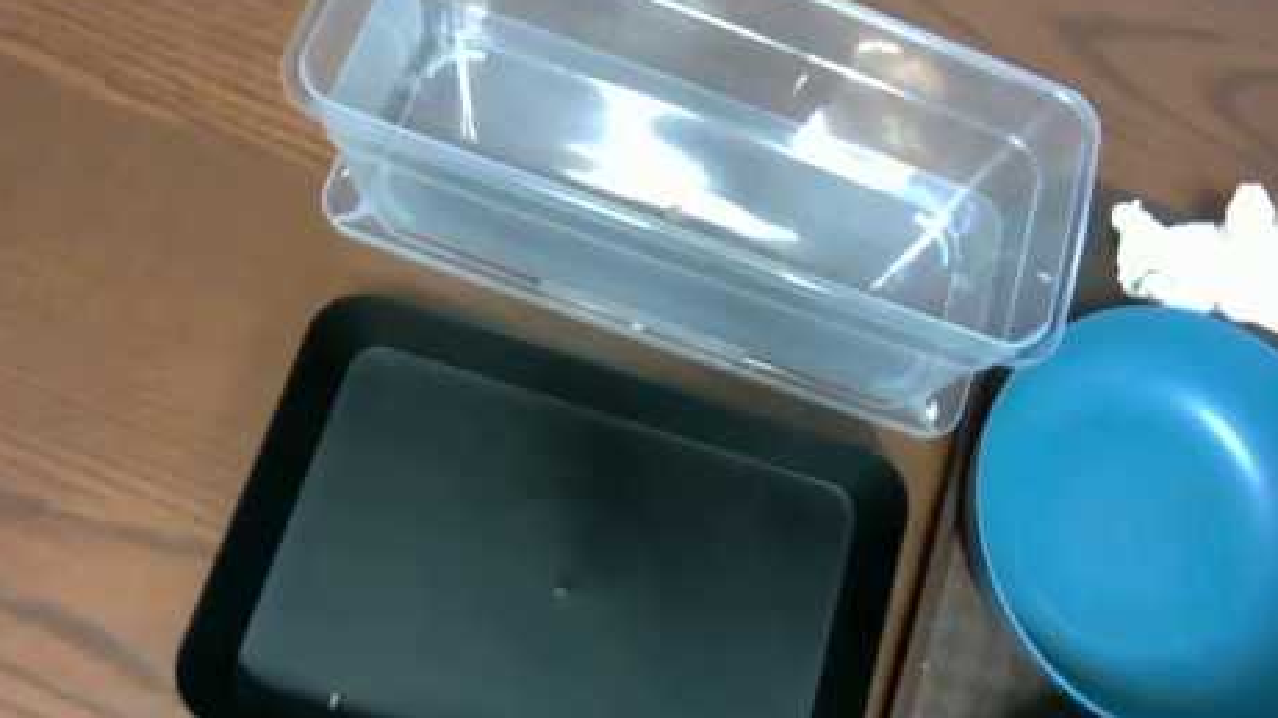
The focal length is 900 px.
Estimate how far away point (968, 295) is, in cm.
43.6
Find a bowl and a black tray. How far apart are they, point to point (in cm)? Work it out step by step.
Bowl: pixel (1176, 505), depth ≈ 44.6 cm
Black tray: pixel (547, 594), depth ≈ 39.9 cm
Gap across the image ≈ 31.0 cm
Depth gap = 44.6 - 39.9 = 4.7 cm
Straight-line distance = sqrt(gap across the image^2 + depth gap^2) = sqrt(31.0^2 + 4.7^2) = 31.4 cm
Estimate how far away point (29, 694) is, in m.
0.365
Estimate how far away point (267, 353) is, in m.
0.411
